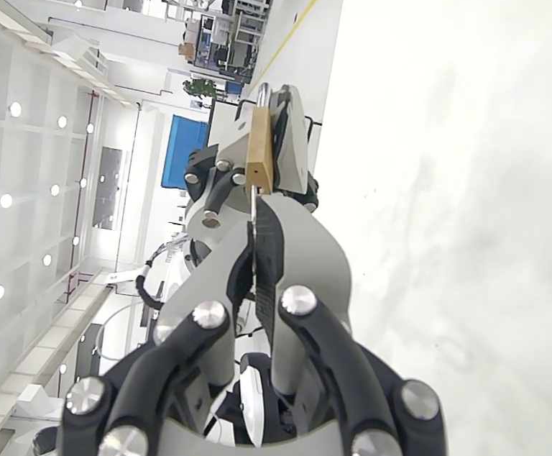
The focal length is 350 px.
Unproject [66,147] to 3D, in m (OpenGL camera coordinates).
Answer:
(-3.723, 1.461, -5.734)

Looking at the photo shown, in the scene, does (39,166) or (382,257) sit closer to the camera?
(382,257)

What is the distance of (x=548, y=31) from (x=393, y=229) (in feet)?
0.670

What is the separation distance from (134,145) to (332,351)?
22.403ft

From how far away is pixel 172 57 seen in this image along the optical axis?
5.026 meters

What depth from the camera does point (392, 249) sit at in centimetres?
37.6

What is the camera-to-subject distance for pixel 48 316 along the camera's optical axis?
5.777 meters

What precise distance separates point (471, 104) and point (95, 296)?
22.617 feet

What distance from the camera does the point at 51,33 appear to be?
398.4cm

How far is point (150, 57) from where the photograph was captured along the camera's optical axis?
4840mm

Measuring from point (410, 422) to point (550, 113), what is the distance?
9.40 inches

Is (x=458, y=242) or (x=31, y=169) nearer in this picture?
(x=458, y=242)

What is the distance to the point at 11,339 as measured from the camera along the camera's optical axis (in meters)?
4.774

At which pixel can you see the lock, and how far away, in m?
[259,147], 0.155 m

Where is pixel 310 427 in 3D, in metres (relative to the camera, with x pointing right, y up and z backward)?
(0.008, -0.046, -0.082)

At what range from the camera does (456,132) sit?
0.303m

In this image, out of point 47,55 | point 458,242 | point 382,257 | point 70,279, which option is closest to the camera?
point 458,242

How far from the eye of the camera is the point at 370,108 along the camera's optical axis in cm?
45.7

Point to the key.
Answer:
[253,206]
